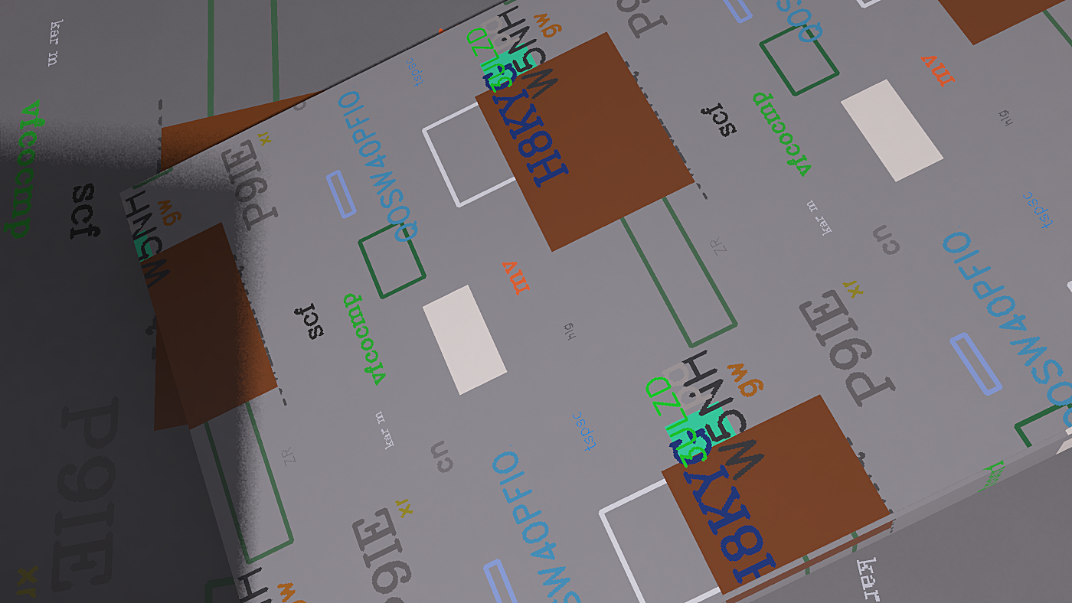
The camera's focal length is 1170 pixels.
range to pixel (341, 265)	27.5 cm
lens-to-pixel (838, 409) distance	23.6 cm
pixel (494, 474) distance to camera	24.6 cm
line length pixel (469, 392) to pixel (469, 237)	3.8 cm
pixel (157, 77) depth (from camera)	33.0 cm
distance camera to pixel (469, 237)	27.1 cm
pixel (469, 392) observed depth	25.5 cm
straight-line distance pixel (157, 77) to pixel (341, 265)	9.9 cm
